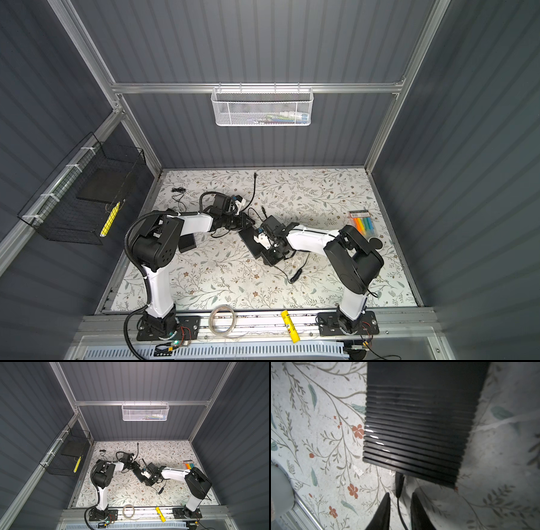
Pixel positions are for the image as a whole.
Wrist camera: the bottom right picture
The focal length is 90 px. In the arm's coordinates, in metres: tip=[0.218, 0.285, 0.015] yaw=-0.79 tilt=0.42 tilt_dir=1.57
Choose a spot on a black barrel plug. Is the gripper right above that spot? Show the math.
Black barrel plug: at (399, 485)
Going straight down, the gripper lands at: (400, 496)
Gap right in the image ≈ 0.001 m
Gap up in the image ≈ 0.013 m
Image right, in the arm's axes = (cos(yaw), sin(yaw)) = (cos(-0.79), sin(-0.79)) = (0.704, -0.710)
Image up, in the arm's axes = (-sin(yaw), cos(yaw)) = (0.710, 0.704)
Move = gap right * image right + gap up * image up = 0.001 * (0.704, -0.710) + 0.013 * (0.710, 0.704) = (0.010, 0.008) m
New position = tip + move = (0.218, 0.285) + (0.010, 0.008) = (0.228, 0.293) m
Distance to move = sqrt(0.010^2 + 0.008^2) = 0.013 m
Lined up (within 0.02 m)? 0.013 < 0.02, so yes
